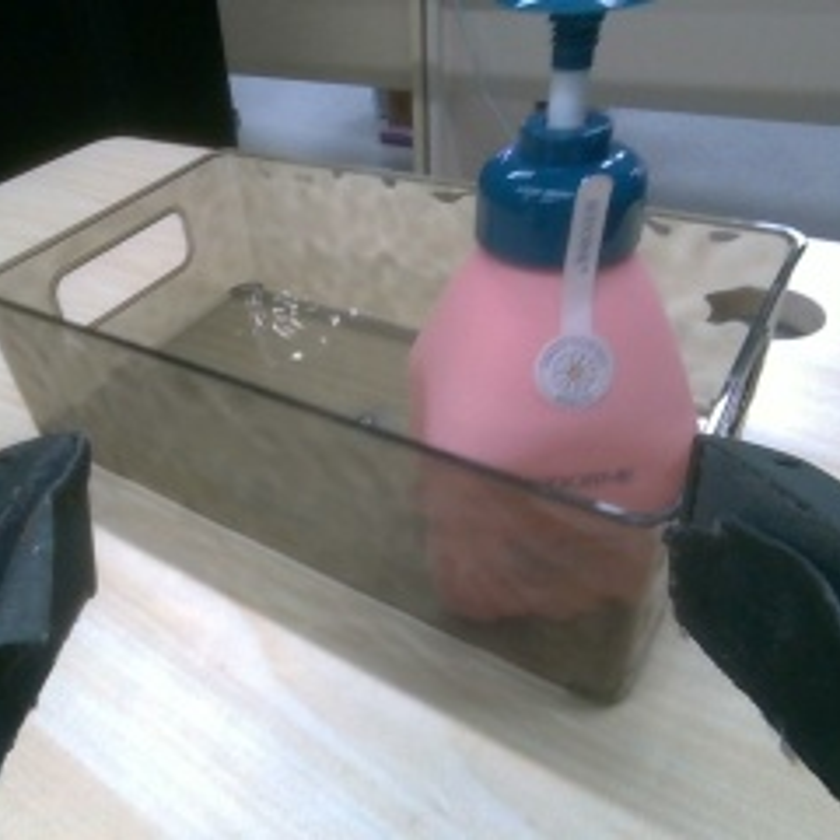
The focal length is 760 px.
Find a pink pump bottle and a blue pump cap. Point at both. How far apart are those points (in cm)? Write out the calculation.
Pink pump bottle: at (551, 397), depth ≈ 17.6 cm
Blue pump cap: at (537, 173), depth ≈ 16.6 cm
Difference across the image ≈ 4.9 cm
Depth difference = 17.6 − 16.6 = 1.0 cm
Total distance = √(difference across the image² + depth difference²) = √(4.9² + 1.0²) = 5.0 cm
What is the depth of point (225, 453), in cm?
24.6
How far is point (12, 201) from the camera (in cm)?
57.4
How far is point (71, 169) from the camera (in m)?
0.616
